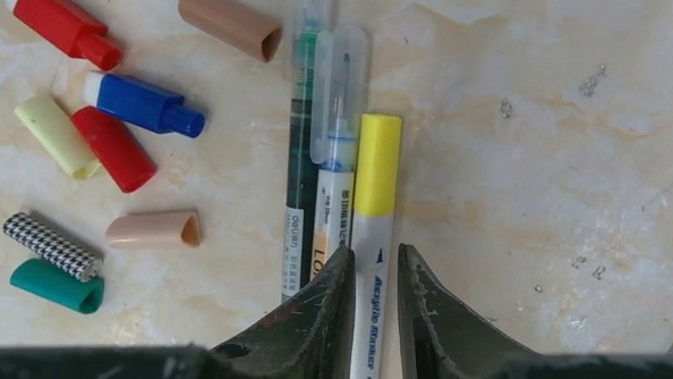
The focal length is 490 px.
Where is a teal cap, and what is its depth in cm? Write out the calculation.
Pixel: (37, 276)
Opposite edges: (14, 272), (101, 298)
Size in pixels = √((101 − 14)² + (298 − 272)²) = 91 px
True size ≈ 3.2 cm
Depth = focal length × true size ÷ size in pixels = 490 × 3.2 ÷ 91 = 17.2 cm
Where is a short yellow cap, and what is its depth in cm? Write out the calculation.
Pixel: (381, 127)
Opposite edges: (373, 215), (382, 115)
Size in pixels = √((382 − 373)² + (215 − 115)²) = 100 px
True size ≈ 3.1 cm
Depth = focal length × true size ÷ size in pixels = 490 × 3.1 ÷ 100 = 15.2 cm
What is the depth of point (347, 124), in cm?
14.9
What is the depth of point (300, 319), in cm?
8.8
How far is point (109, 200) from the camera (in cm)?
17.7
